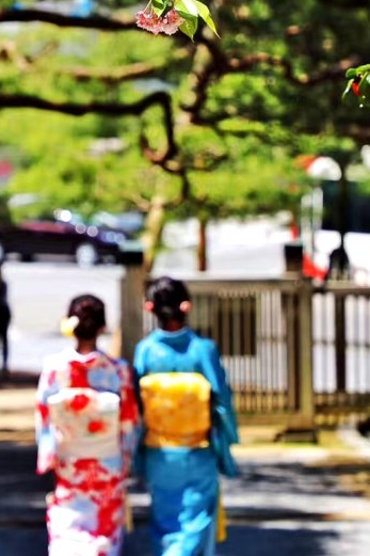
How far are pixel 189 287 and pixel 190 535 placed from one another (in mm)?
8333

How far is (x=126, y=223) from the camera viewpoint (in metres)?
63.0

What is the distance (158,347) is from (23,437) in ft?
33.0

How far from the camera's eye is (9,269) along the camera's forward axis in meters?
55.5

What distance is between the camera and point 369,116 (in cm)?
1767

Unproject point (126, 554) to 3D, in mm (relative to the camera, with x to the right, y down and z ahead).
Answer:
(-363, 1702, 11474)

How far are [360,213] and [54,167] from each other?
27.4 meters

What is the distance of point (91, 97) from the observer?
25.4 m

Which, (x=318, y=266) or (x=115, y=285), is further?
(x=115, y=285)

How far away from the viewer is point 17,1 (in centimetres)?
1785

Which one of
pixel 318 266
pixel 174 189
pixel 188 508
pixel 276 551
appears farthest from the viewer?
pixel 318 266

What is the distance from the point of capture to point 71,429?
929 cm

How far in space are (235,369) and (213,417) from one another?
801cm

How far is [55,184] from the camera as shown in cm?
3091

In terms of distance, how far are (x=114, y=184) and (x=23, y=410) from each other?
899cm

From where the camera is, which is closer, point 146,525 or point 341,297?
point 146,525

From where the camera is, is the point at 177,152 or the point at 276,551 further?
the point at 177,152

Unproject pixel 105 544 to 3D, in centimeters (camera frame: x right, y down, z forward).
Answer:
(-40, 132, 920)

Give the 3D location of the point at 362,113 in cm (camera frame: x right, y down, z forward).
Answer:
(166, -154, 1722)

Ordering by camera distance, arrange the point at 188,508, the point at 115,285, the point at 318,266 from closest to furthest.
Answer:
1. the point at 188,508
2. the point at 318,266
3. the point at 115,285

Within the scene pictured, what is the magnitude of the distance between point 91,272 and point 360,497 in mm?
41007

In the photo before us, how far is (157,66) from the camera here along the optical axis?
1735 centimetres

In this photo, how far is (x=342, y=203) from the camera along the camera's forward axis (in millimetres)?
28727
